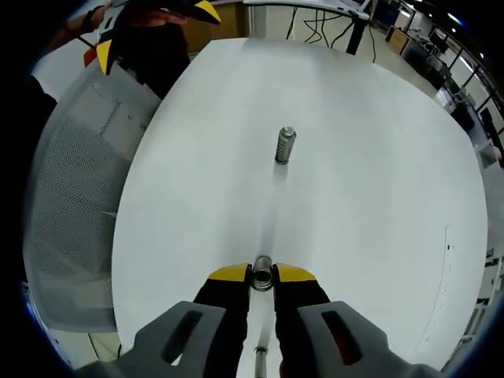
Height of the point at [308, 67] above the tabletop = 0.0 cm
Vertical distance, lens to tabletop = 17.4 cm
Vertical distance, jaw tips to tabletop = 3.7 cm
